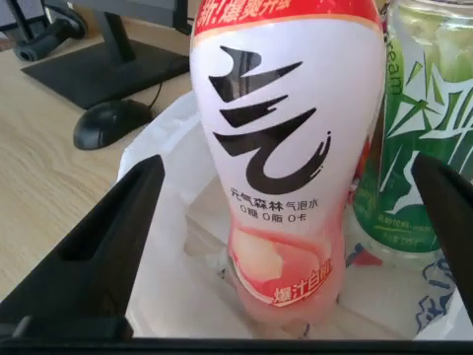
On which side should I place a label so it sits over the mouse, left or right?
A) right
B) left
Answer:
B
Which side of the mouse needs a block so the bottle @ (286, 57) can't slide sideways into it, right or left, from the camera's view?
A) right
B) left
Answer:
A
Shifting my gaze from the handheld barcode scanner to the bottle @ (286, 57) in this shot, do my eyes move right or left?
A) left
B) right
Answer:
B
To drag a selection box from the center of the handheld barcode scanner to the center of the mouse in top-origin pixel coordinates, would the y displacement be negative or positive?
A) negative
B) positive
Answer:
A
